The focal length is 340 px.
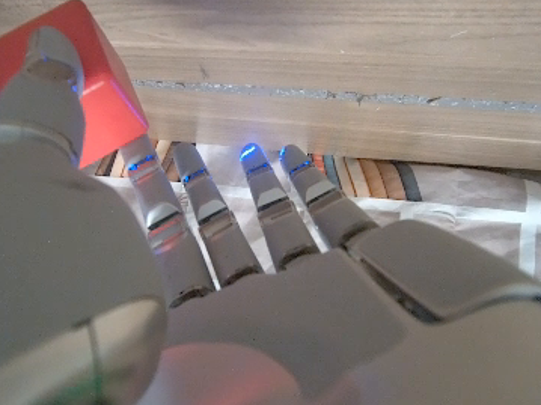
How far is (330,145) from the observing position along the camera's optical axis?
48.4cm

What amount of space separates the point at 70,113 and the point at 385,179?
1.651 ft

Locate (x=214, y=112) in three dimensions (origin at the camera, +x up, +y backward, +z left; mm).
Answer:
(96, -384, 66)

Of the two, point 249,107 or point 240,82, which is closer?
point 240,82

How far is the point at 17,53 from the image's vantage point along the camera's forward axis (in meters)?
0.111

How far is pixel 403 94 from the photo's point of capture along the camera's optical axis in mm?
286

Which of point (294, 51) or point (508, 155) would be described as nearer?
point (294, 51)

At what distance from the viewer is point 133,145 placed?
0.458 feet

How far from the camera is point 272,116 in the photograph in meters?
0.381

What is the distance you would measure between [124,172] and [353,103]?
439 millimetres

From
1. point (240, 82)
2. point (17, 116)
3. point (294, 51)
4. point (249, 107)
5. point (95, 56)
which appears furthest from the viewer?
point (249, 107)

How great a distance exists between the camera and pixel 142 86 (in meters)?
0.324

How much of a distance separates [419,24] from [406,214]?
1.191 ft

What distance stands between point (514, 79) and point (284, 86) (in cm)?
16.3

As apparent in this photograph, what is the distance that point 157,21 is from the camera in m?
0.207

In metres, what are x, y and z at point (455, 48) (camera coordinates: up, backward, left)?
(0.085, -0.213, -0.110)

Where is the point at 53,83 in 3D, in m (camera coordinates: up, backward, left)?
(0.029, -0.084, 0.058)

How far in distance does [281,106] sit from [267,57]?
0.327 feet

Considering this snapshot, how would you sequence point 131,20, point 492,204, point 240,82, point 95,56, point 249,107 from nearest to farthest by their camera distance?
point 95,56 < point 131,20 < point 240,82 < point 249,107 < point 492,204

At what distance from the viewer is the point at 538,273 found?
1.637ft

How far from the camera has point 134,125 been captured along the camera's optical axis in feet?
0.437

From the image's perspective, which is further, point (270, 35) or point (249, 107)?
point (249, 107)

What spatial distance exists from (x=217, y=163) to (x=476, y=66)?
0.407 metres
